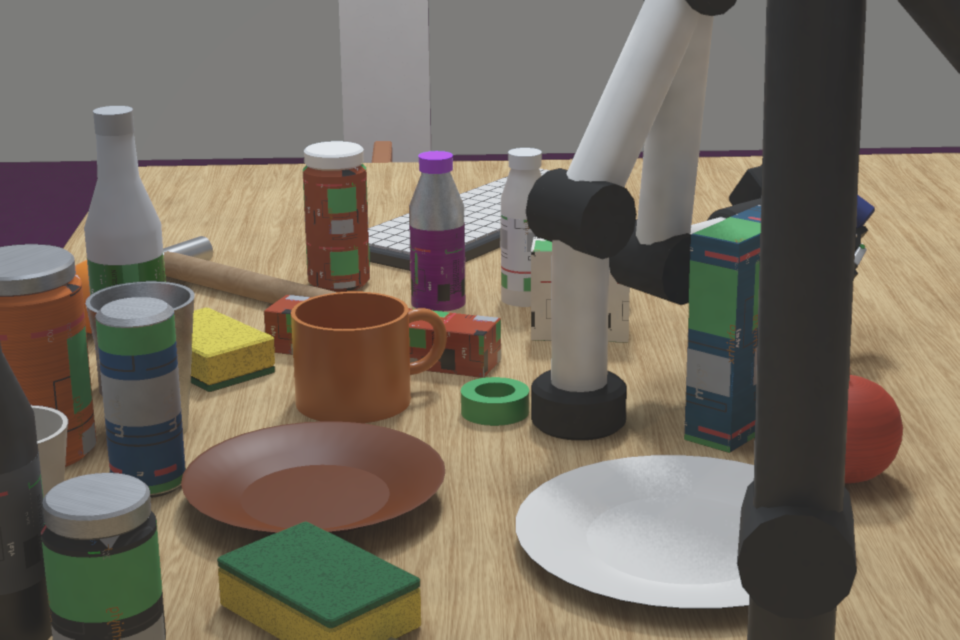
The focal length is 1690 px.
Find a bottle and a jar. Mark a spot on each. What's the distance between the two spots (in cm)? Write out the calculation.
Bottle: at (437, 237), depth ≈ 148.3 cm
Jar: at (102, 560), depth ≈ 94.0 cm
Gap in the image plane ≈ 26.9 cm
Depth gap = 148.3 - 94.0 = 54.3 cm
Total distance = sqrt(gap in the image plane^2 + depth gap^2) = sqrt(26.9^2 + 54.3^2) = 60.6 cm
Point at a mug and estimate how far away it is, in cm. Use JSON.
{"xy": [357, 358], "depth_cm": 129.1}
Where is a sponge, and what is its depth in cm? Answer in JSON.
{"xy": [228, 351], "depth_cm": 137.3}
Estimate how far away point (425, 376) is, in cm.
140.1
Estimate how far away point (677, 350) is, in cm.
145.2
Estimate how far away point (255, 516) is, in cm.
115.0
